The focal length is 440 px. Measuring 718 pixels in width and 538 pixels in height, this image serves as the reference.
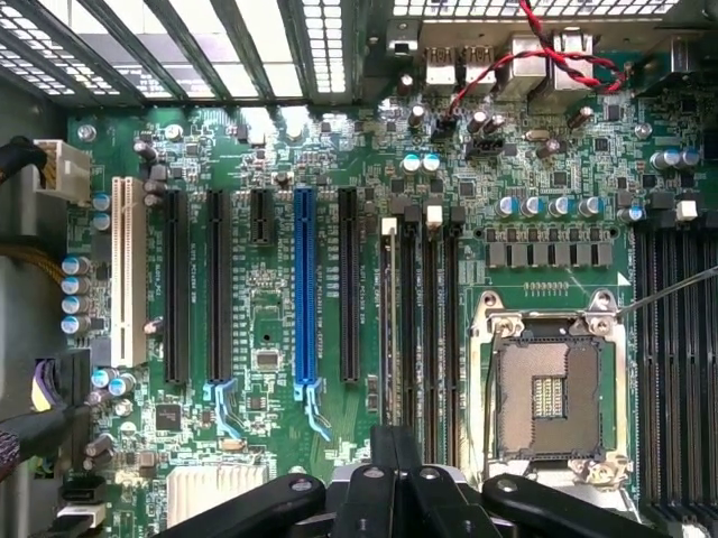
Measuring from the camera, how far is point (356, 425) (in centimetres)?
21.2

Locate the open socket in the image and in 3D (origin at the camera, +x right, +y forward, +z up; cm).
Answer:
(551, 392), at (9.4, 21.3, -5.8)

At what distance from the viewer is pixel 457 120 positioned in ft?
0.650

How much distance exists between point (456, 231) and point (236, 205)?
0.106m

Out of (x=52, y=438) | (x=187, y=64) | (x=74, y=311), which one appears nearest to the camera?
(x=52, y=438)

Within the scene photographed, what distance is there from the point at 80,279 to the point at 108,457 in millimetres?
86

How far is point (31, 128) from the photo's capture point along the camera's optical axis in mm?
199

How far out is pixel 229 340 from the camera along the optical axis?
209 millimetres

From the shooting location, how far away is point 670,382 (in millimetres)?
211

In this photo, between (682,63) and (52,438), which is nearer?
(52,438)

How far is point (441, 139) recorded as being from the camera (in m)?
0.215

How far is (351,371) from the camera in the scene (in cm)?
20.5

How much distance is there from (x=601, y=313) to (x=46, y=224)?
26.7 centimetres

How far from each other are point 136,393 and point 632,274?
248 mm

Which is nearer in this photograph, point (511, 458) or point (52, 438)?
point (52, 438)

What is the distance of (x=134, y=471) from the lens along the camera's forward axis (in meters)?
0.209

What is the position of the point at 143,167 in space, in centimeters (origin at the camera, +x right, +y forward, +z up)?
(-10.4, 21.2, 5.2)

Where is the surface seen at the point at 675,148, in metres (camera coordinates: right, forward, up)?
(0.158, 0.216, 0.062)
